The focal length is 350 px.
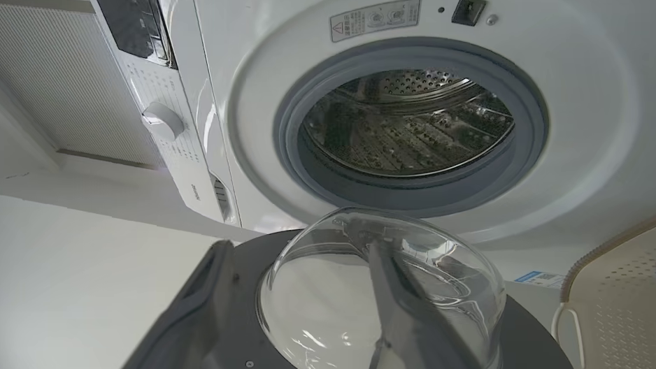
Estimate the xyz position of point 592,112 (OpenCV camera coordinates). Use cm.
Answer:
(26.1, -7.2, 37.3)

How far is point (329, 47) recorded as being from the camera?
34.0cm

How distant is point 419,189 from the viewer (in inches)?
22.76

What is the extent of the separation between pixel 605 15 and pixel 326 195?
0.38 m

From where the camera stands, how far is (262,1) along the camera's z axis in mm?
291

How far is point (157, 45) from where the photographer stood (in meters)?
0.35

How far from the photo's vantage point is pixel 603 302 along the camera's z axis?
1.764 feet

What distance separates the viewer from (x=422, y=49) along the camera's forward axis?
1.091 feet

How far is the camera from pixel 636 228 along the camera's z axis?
0.49 metres

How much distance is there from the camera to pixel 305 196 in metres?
0.57

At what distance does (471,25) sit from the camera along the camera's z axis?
30.9 centimetres

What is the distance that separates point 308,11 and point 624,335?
1.983ft

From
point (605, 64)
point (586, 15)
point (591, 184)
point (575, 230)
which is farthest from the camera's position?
point (575, 230)

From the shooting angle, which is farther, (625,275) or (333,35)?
(625,275)

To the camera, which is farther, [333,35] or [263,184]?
[263,184]

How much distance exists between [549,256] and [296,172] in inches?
17.46

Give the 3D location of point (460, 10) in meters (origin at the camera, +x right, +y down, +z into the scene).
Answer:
(0.107, -0.142, 0.299)

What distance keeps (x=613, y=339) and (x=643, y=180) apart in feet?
0.79

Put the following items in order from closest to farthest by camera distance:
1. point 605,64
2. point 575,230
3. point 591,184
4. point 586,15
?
point 586,15, point 605,64, point 591,184, point 575,230

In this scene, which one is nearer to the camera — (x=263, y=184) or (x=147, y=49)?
(x=147, y=49)

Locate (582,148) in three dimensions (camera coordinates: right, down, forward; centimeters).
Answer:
(28.5, -4.0, 42.0)

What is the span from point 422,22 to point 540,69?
0.12 meters

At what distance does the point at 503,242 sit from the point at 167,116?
1.785 feet
